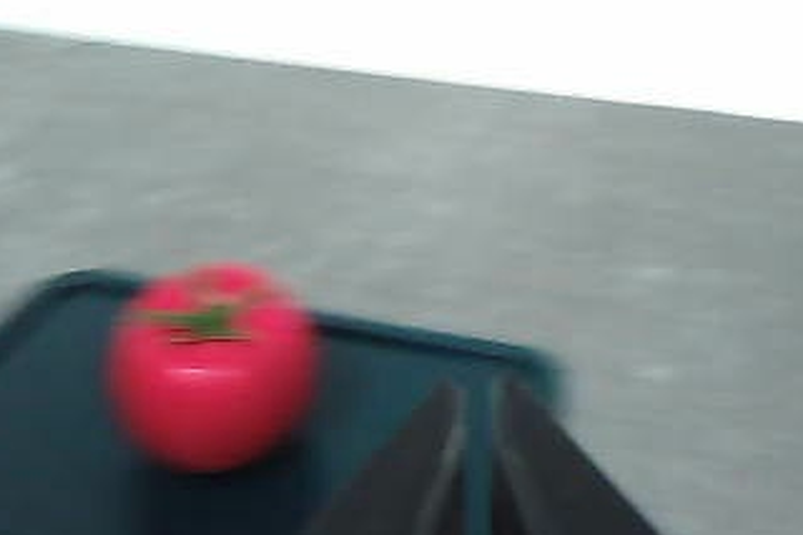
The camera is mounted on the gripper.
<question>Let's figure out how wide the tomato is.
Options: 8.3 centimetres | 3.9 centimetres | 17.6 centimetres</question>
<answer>8.3 centimetres</answer>
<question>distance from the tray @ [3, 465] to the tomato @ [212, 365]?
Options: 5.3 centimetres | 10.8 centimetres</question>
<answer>10.8 centimetres</answer>
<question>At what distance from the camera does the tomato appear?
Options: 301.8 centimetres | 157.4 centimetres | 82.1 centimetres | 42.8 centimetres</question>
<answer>42.8 centimetres</answer>
